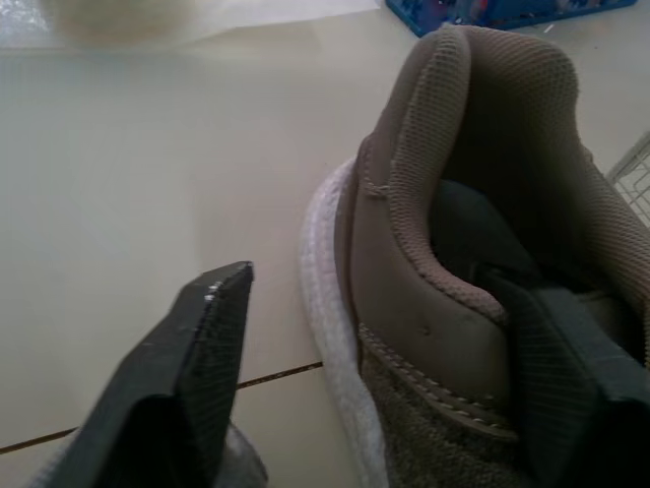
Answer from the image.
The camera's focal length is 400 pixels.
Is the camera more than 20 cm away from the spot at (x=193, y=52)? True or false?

true

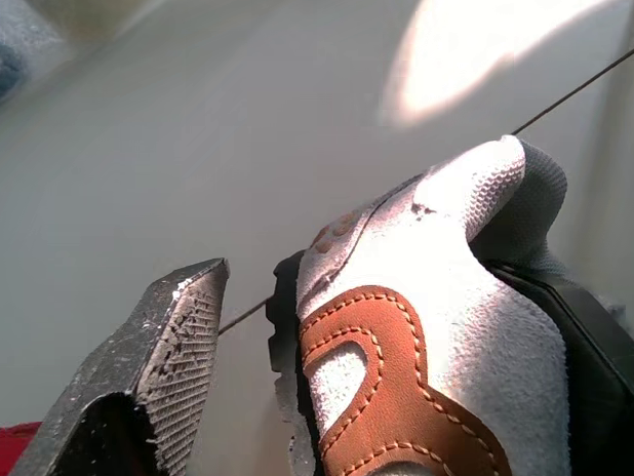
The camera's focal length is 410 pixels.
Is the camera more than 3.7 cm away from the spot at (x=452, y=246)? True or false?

true

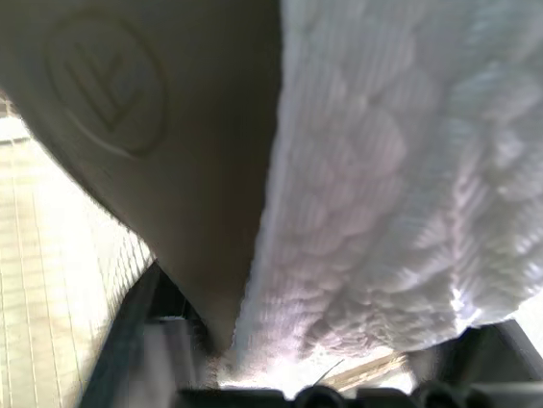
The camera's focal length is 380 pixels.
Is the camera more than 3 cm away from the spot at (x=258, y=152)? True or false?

true

